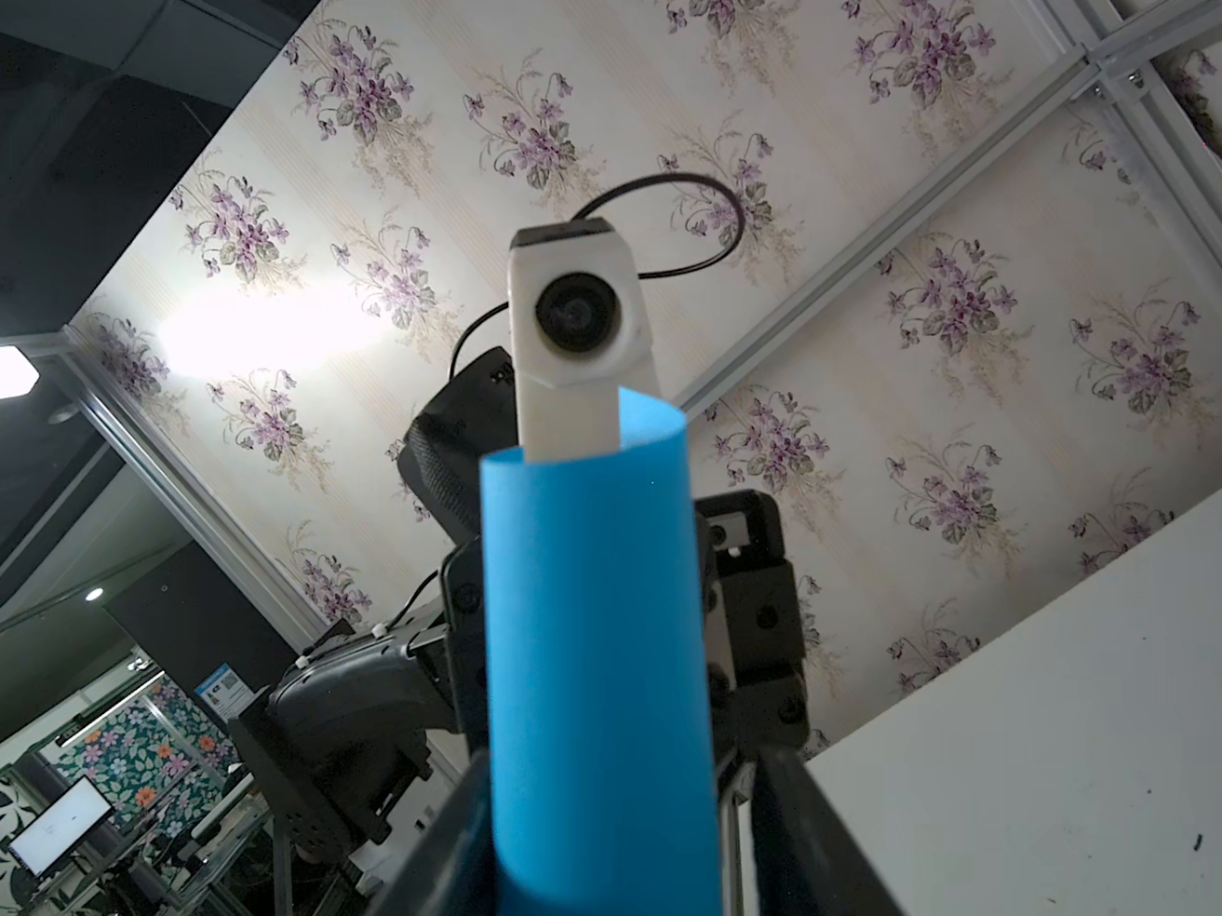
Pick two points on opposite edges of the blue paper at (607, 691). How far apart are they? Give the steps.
Actual size: about 2.8 cm
Edges: (488, 697), (706, 687)
Apparent size = sqrt((706 - 488)^2 + (697 - 687)^2) = 218 px
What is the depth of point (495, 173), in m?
0.67
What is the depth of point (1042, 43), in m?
0.58
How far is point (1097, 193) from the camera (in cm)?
60.7
